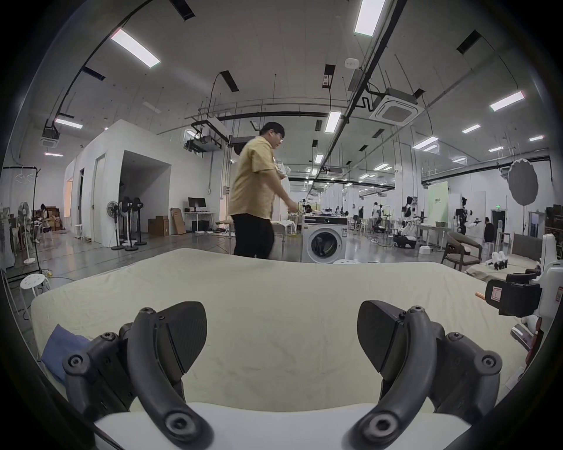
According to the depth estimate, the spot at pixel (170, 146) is 4.1 m from the camera.
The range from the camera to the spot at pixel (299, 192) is 8.3 m.
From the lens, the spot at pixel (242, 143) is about 5.3 m away.
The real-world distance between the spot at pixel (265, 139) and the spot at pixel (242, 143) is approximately 4.7 m.
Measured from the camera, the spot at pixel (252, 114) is 4.0 m away.
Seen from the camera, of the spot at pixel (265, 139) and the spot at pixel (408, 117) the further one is the spot at pixel (408, 117).
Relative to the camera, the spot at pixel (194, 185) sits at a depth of 5.7 m.
